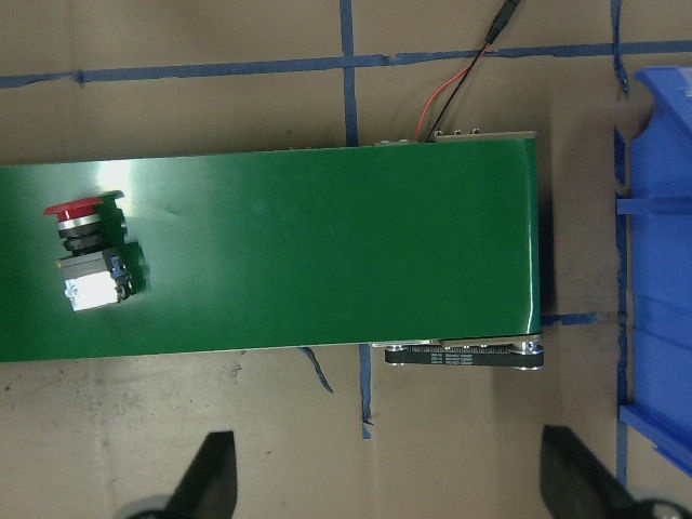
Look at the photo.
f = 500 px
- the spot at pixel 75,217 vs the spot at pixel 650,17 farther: spot at pixel 650,17
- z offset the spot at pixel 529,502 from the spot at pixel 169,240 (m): 0.10
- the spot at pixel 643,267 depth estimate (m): 0.44
